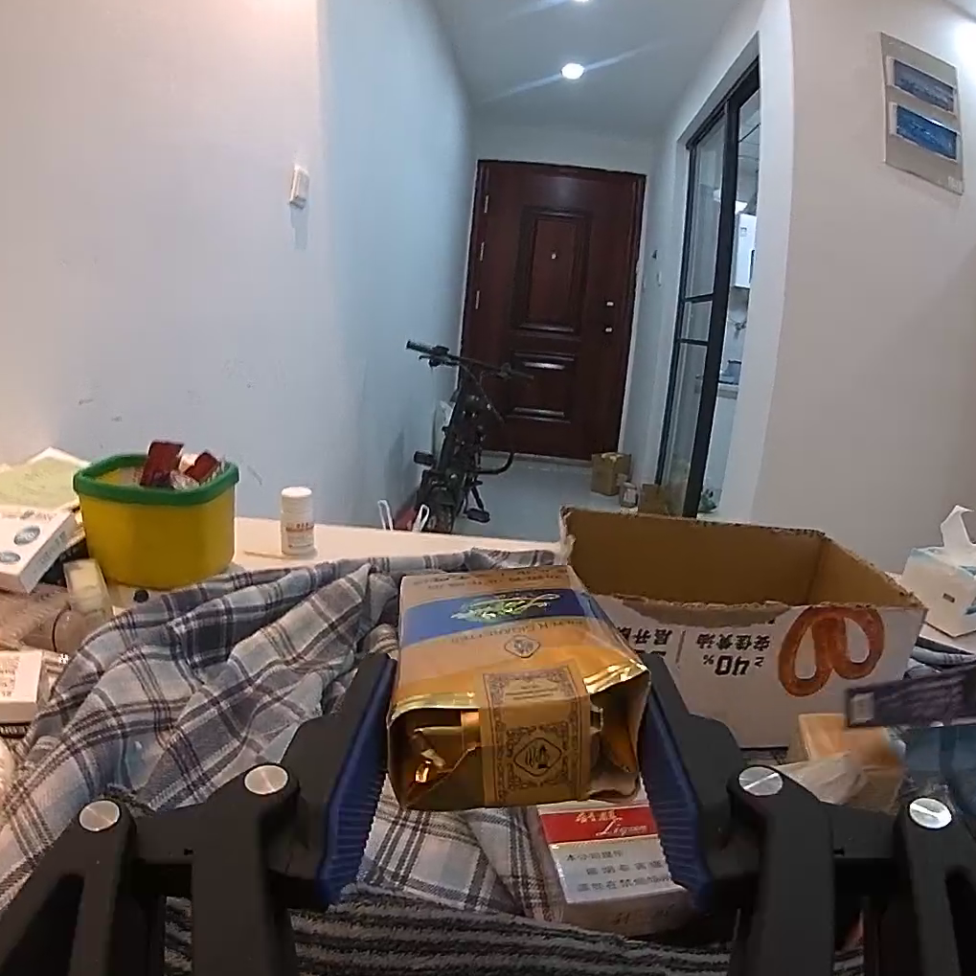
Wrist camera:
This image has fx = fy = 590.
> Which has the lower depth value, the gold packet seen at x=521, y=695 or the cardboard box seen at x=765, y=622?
the gold packet
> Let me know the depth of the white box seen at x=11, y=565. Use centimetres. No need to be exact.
Its depth is about 30 centimetres.
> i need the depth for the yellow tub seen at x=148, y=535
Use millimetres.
386 millimetres.
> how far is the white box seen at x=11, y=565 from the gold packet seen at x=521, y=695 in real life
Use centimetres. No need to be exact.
approx 40 centimetres
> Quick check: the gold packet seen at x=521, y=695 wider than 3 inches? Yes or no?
No.
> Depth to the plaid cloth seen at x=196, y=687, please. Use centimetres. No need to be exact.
I'd say 28 centimetres.
